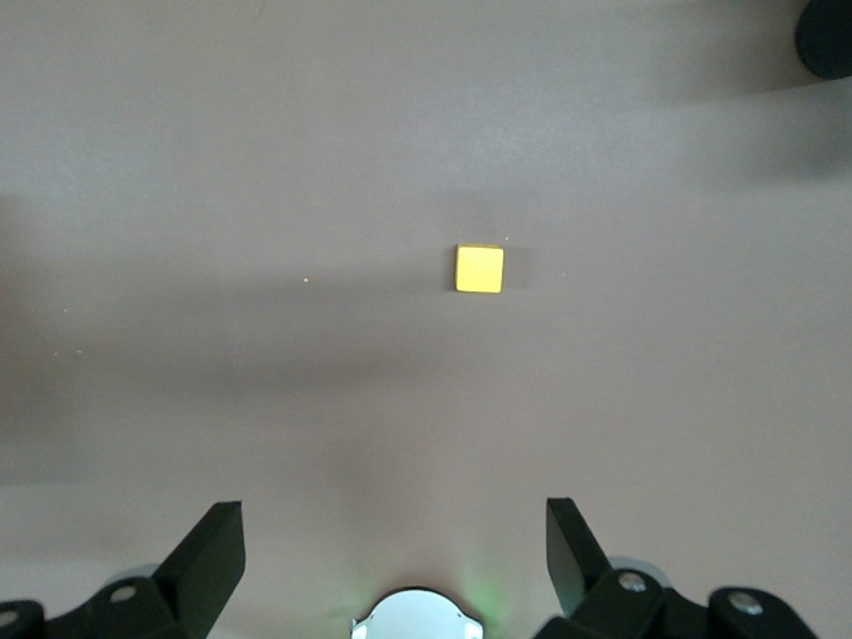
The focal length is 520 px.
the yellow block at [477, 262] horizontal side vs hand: Right.
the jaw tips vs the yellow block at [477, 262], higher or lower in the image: Lower.
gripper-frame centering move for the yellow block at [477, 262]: 2.7 inches to the right, then 3.0 inches up.
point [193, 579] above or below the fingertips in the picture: Below.
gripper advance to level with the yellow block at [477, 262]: 16.7 inches.
